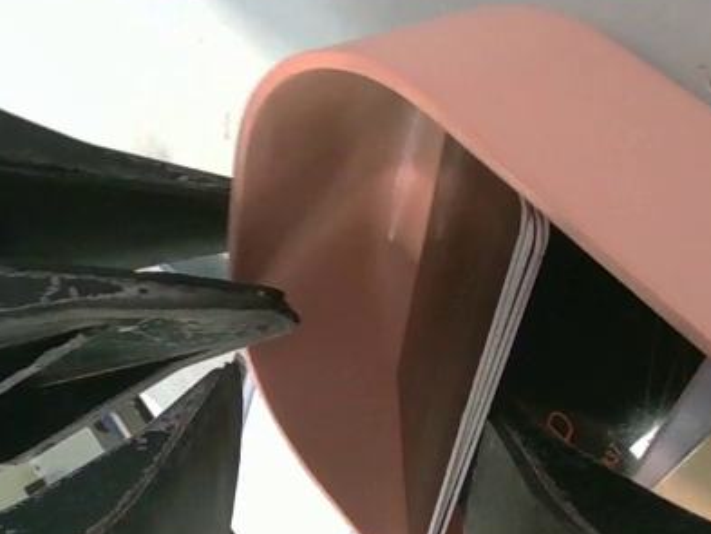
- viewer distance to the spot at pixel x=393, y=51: 10.4cm
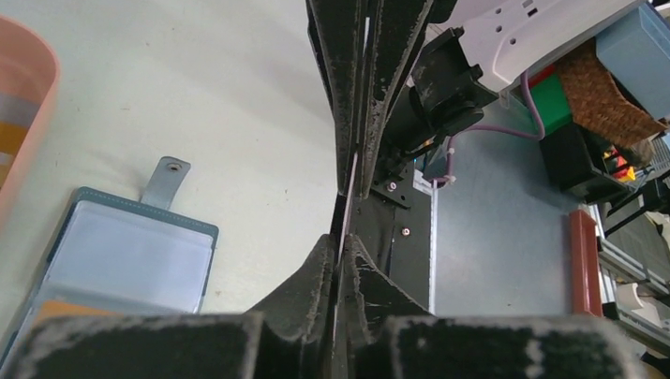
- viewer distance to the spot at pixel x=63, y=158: 29.1cm
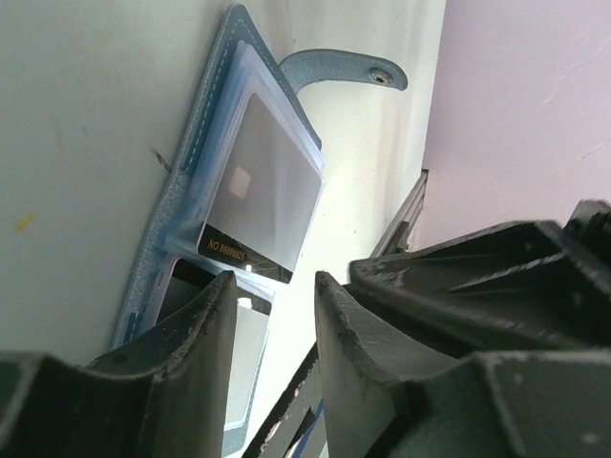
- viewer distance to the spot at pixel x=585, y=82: 62.2cm
